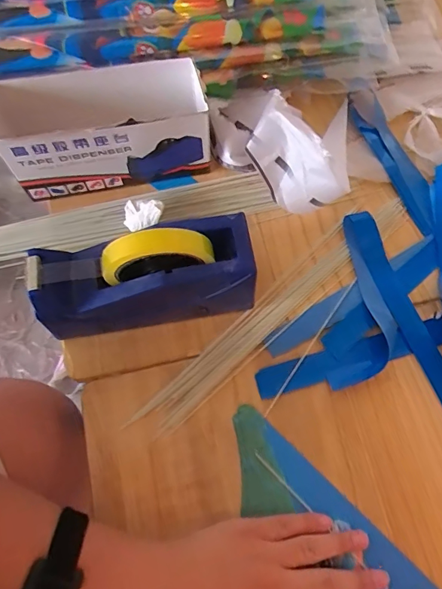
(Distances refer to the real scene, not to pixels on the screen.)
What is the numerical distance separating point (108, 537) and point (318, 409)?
0.213 meters

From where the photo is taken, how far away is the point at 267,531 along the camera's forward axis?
1.244 ft

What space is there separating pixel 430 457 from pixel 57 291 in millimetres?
378

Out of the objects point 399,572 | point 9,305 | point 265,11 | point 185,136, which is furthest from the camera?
point 9,305

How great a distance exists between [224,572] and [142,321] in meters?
0.226

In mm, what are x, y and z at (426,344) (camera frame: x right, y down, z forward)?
(218, 53, 455)

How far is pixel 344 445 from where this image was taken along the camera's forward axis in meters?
0.425

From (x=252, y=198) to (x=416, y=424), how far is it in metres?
0.302

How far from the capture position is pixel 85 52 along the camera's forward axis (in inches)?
20.14

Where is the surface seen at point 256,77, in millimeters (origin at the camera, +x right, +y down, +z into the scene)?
(45, -270, 530)

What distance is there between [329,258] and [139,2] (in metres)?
0.381

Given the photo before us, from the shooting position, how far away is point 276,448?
420 mm

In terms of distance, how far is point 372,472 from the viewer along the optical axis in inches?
16.39

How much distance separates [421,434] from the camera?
42.7cm

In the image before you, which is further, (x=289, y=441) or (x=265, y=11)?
(x=265, y=11)

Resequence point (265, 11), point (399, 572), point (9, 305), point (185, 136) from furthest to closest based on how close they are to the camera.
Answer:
point (9, 305) → point (265, 11) → point (185, 136) → point (399, 572)

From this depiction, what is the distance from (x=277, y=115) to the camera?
1.494ft

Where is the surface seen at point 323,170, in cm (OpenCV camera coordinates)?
(10.8, -13.0, 44.5)

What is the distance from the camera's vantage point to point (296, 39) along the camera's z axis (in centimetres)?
51.9

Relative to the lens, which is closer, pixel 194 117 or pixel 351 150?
pixel 194 117

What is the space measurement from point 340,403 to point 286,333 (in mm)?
87

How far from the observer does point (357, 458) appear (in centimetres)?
42.0
